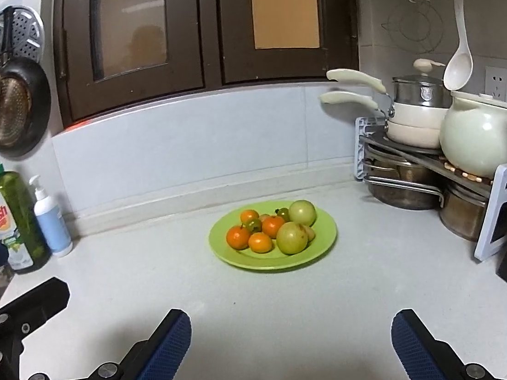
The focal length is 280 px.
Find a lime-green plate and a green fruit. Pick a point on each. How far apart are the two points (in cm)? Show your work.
Lime-green plate: pixel (275, 260), depth ≈ 42.0 cm
Green fruit: pixel (291, 235), depth ≈ 42.3 cm
Gap across the image ≈ 4.3 cm
Depth gap = 42.3 - 42.0 = 0.3 cm
Distance = sqrt(gap across the image^2 + depth gap^2) = sqrt(4.3^2 + 0.3^2) = 4.3 cm
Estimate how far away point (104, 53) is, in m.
0.45
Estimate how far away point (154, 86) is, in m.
0.52
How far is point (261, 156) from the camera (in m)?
0.63
